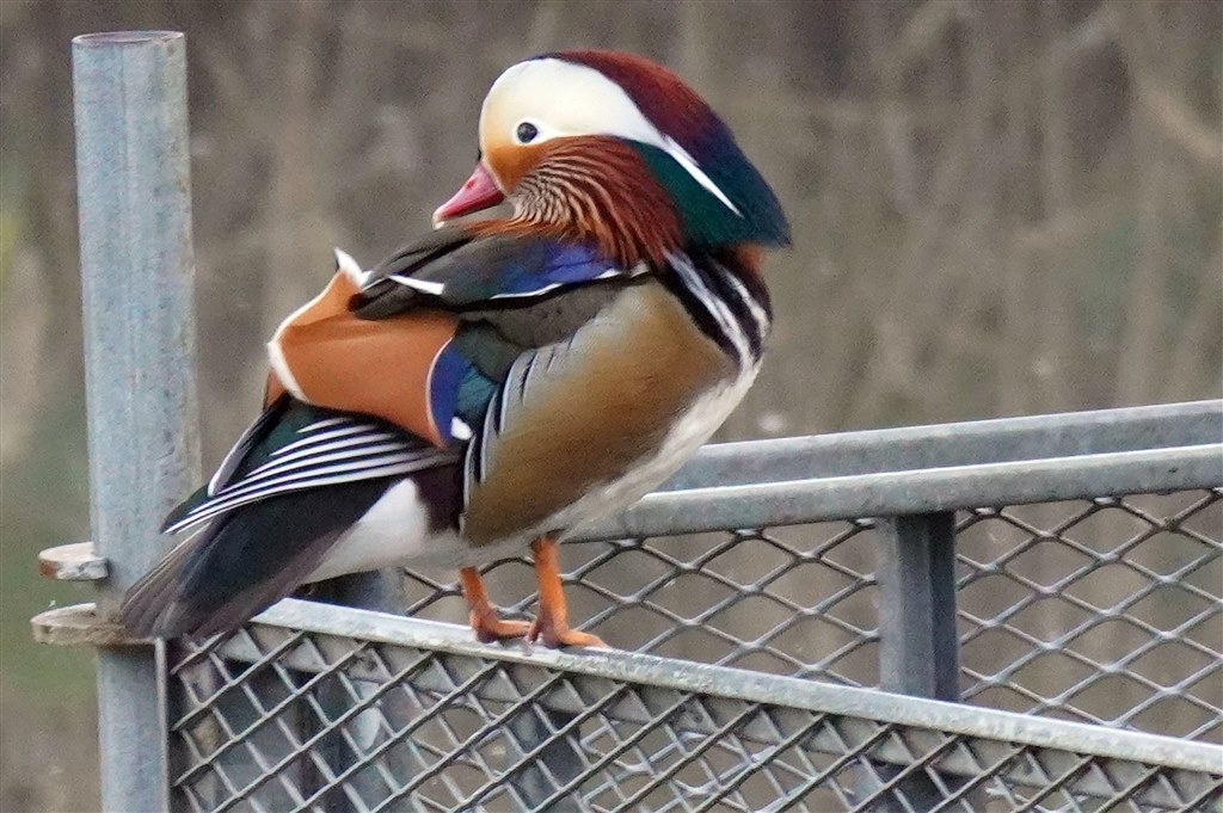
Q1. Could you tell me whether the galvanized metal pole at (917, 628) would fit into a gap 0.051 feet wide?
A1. No

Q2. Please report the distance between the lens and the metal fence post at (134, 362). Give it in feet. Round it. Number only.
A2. 4

